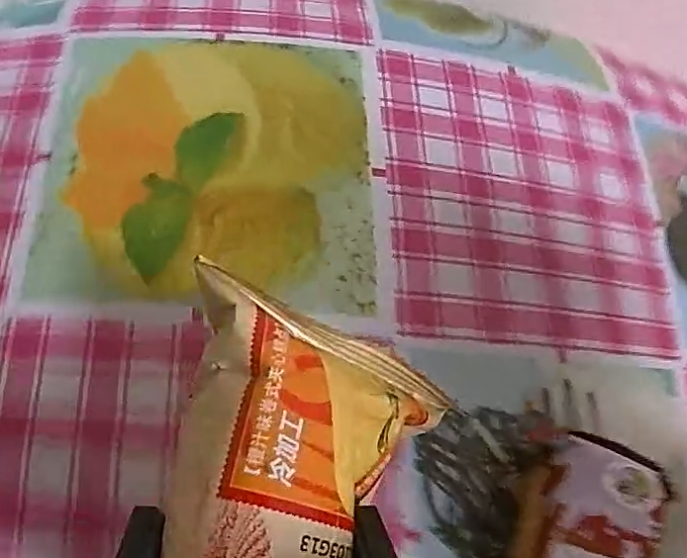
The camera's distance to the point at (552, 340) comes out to 8 in.
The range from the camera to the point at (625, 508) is 6 in.
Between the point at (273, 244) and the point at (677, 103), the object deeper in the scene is the point at (677, 103).
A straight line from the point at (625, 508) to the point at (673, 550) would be 2 in long.
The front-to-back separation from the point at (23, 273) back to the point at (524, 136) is 3 in.
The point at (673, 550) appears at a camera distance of 7 in.
